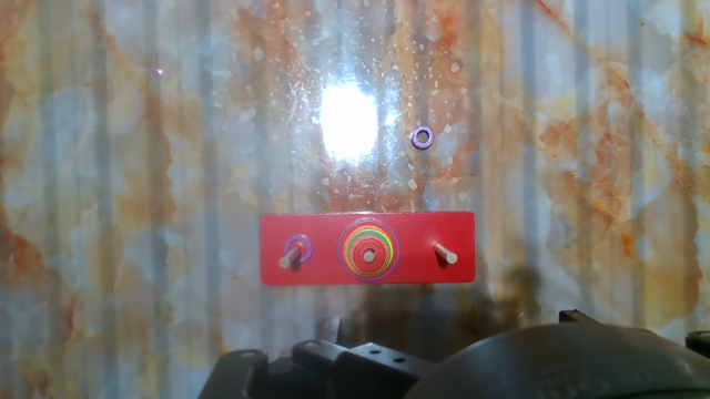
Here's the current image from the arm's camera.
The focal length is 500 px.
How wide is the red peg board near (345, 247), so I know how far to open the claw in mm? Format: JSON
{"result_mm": 58}
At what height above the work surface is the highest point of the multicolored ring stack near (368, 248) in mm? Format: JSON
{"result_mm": 70}
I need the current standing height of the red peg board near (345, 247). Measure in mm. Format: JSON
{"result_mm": 66}
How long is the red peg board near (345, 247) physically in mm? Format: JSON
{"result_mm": 178}
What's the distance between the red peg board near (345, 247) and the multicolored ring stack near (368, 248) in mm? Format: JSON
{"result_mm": 27}
